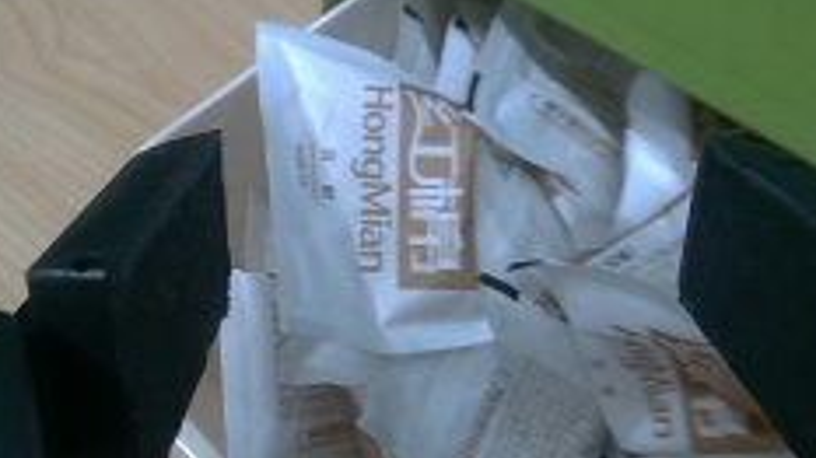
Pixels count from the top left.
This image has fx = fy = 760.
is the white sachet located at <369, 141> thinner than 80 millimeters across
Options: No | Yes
Yes
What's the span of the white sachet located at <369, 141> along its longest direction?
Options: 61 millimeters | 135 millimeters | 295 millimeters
61 millimeters
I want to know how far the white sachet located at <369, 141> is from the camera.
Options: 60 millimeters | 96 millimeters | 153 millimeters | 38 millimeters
153 millimeters
